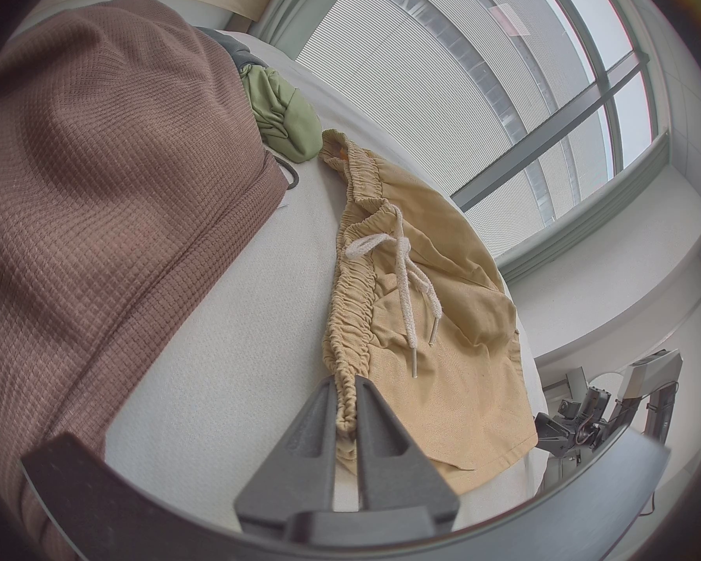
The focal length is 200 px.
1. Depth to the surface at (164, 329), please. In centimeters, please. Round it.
5 centimeters
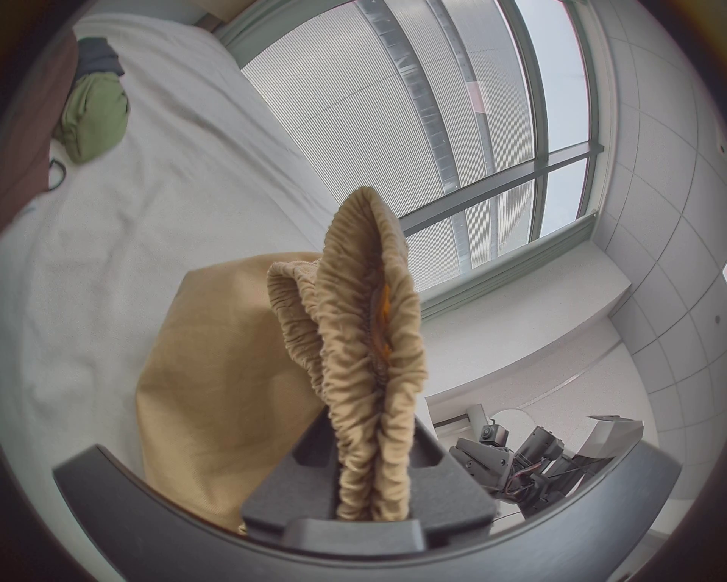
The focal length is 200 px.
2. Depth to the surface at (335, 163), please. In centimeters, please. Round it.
102 centimeters
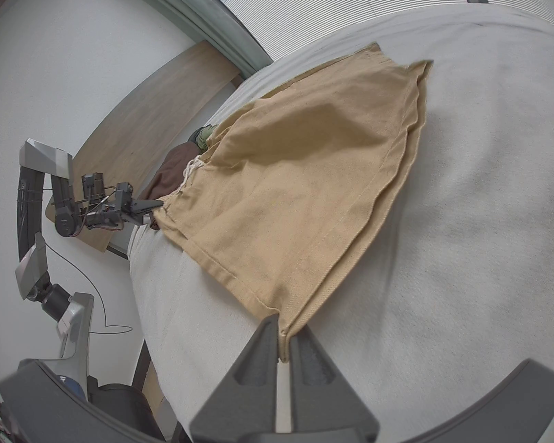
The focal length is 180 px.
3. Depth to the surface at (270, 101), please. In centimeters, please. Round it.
20 centimeters
